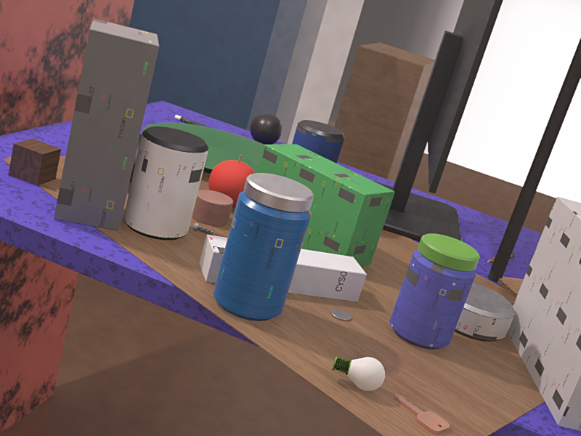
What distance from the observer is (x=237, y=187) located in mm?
1011

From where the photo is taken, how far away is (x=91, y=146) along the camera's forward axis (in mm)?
829

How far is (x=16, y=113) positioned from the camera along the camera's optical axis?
1.265 m

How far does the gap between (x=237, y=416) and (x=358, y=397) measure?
4.141 ft

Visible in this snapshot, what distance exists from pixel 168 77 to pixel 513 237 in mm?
1521

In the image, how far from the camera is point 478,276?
41.62 inches

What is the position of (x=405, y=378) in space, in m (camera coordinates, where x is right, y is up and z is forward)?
(0.106, -0.148, 0.731)

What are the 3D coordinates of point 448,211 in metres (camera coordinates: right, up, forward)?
(0.255, 0.011, 1.287)

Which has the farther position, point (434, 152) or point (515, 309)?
point (434, 152)

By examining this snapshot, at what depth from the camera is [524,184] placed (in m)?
1.018

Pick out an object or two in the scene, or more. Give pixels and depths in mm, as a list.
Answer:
- coin [340, 315]: 819 mm
- cylinder [212, 208]: 953 mm

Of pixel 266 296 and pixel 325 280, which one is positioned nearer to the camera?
pixel 266 296

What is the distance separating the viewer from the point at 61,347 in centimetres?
172.5

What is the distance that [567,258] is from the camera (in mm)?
797

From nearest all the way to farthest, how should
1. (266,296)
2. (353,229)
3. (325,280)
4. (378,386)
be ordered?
(378,386) → (266,296) → (325,280) → (353,229)

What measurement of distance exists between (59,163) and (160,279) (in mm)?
313

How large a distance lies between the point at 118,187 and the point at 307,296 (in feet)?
0.766

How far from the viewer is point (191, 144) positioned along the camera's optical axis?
33.76 inches
